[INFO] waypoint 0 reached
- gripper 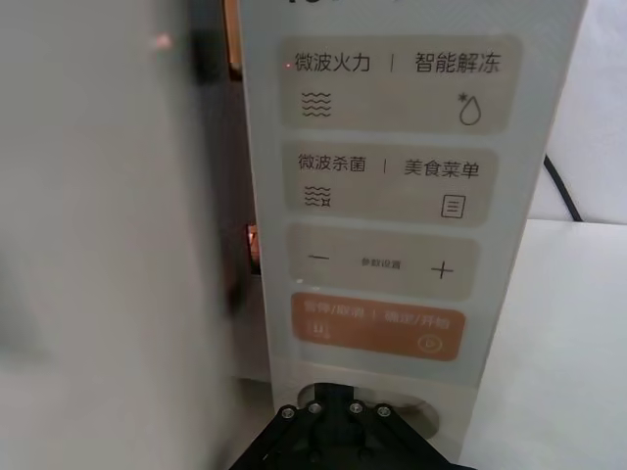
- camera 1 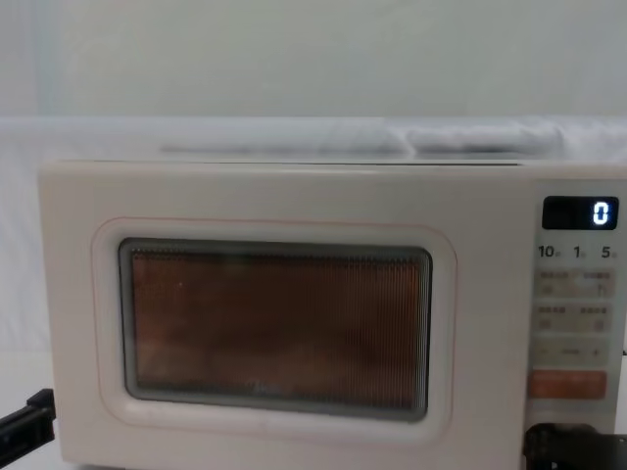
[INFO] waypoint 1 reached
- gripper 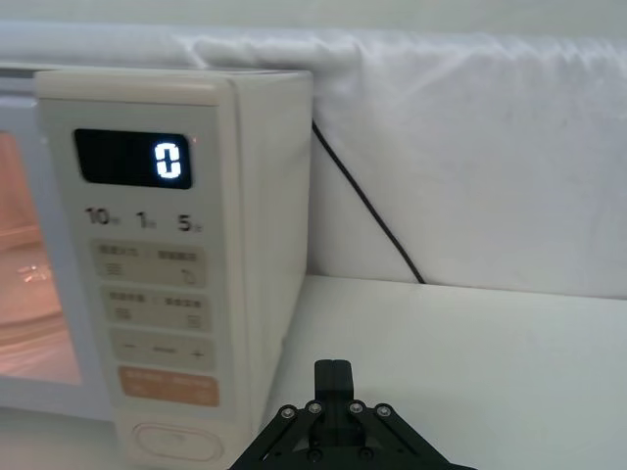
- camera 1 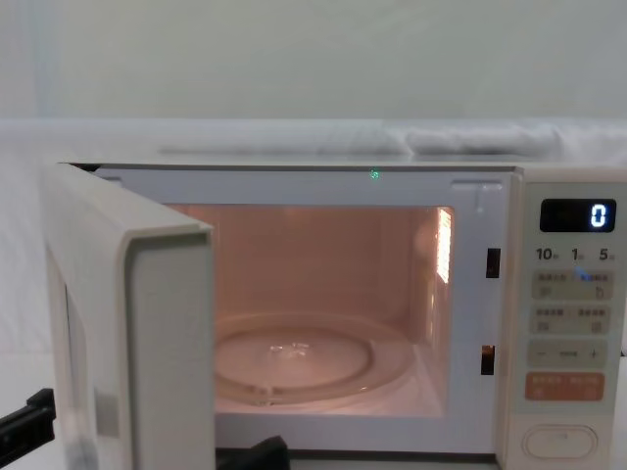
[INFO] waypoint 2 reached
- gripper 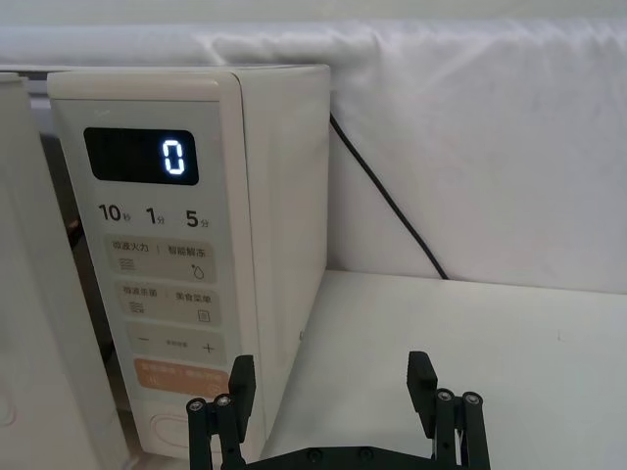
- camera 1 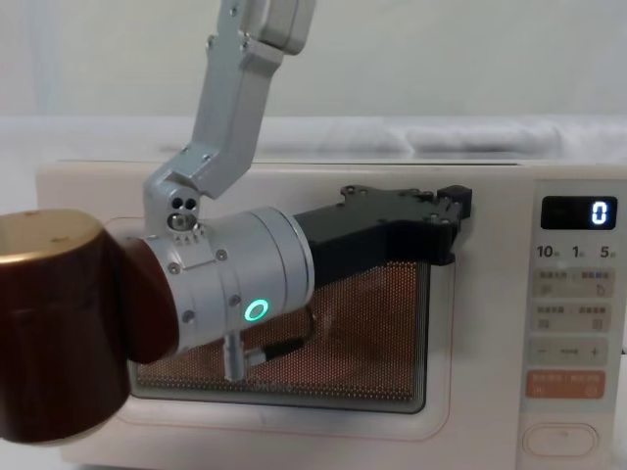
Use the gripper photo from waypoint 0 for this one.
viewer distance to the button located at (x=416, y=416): 154 mm
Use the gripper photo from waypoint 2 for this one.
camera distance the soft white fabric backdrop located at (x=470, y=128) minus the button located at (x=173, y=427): 170 mm
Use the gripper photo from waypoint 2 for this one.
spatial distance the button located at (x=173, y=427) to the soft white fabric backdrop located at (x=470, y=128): 390 mm
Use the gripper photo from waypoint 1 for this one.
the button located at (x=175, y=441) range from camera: 237 mm
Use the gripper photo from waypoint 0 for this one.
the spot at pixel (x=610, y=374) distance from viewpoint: 227 mm
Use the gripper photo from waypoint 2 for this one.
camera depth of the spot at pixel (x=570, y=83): 378 mm
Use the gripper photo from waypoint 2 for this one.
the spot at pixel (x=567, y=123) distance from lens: 394 mm
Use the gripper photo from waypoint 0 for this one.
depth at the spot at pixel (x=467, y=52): 90 mm
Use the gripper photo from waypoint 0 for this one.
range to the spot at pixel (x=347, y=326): 137 mm
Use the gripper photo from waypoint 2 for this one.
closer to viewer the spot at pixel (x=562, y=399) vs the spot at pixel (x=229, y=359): the spot at pixel (x=229, y=359)
